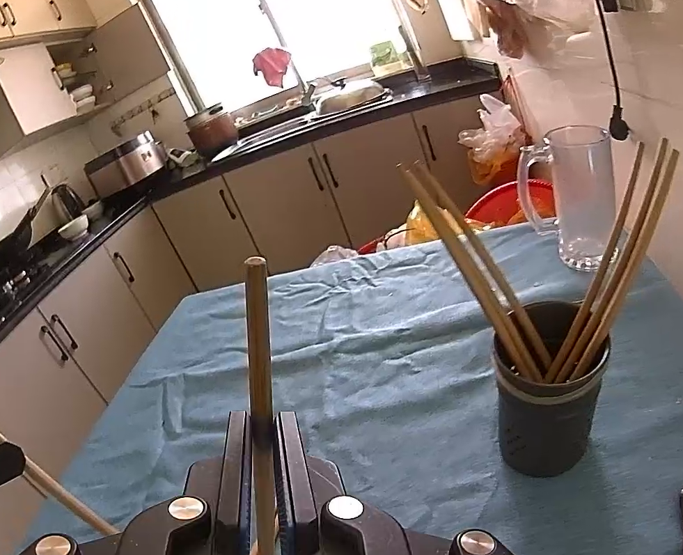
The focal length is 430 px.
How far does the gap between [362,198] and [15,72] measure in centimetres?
151.1

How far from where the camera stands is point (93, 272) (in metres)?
1.24

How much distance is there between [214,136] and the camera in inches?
71.05

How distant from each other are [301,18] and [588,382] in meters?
2.02

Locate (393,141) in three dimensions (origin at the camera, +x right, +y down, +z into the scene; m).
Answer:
(0.190, -0.468, 1.424)

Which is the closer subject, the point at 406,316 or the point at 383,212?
the point at 406,316

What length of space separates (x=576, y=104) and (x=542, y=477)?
2.525 feet

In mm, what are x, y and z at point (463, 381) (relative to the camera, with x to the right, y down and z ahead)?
(113, 91, 370)

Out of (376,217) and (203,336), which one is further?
(376,217)

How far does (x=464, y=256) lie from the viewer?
0.842 ft

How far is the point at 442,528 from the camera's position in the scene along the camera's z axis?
0.26 meters

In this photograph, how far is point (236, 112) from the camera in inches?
79.42

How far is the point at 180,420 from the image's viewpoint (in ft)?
1.42

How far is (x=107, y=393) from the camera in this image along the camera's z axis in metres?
1.18

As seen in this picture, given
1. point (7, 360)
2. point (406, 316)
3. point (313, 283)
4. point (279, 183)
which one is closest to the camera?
point (406, 316)

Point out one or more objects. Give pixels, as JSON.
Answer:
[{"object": "glass mug", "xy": [575, 200]}]

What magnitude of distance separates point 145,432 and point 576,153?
0.56 metres

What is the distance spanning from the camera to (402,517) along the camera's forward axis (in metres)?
0.27
